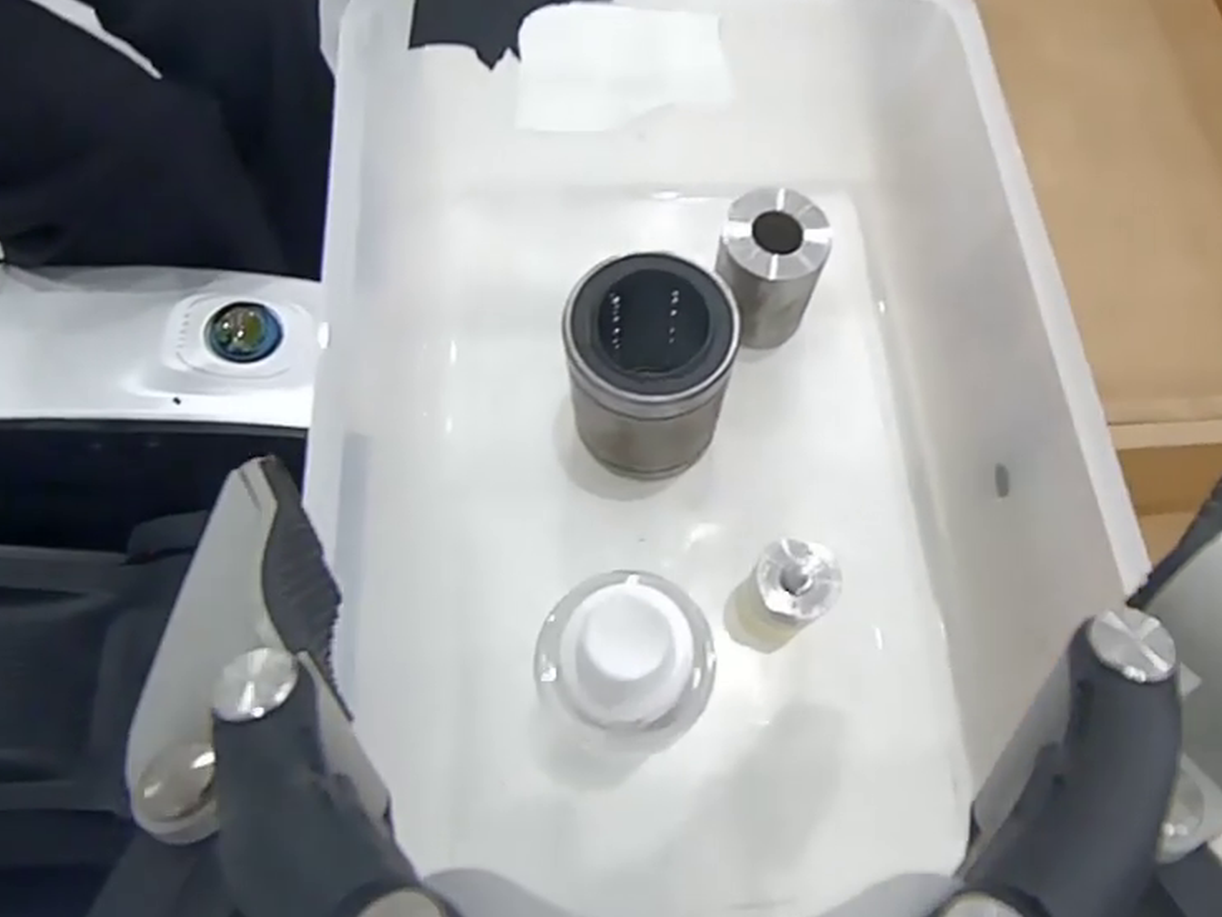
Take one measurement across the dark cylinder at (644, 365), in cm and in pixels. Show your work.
Physical size ~ 4.6 cm
Endpoints: (568, 365), (733, 365)
Size in pixels = 733 - 568 = 165 px
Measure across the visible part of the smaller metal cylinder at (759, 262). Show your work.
Physical size ~ 3.5 cm
Endpoints: (719, 245), (815, 287)
Size in pixels = sqrt((815 - 719)**2 + (287 - 245)**2) = 105 px
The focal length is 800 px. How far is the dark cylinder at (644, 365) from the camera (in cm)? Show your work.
Depth = focal length * physical size / size in pixels = 800 * 4.6 / 165 = 22.3 cm
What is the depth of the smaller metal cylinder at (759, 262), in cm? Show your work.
Depth = focal length * physical size / size in pixels = 800 * 3.5 / 105 = 26.7 cm
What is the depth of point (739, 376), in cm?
30.3
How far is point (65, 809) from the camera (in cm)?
49.8
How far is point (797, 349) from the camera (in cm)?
31.0
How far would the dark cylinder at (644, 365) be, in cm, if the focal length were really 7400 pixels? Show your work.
Depth = focal length * physical size / size in pixels = 7400 * 4.6 / 165 = 206.3 cm
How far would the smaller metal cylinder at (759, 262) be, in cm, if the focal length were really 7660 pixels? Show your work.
Depth = focal length * physical size / size in pixels = 7660 * 3.5 / 105 = 255.3 cm
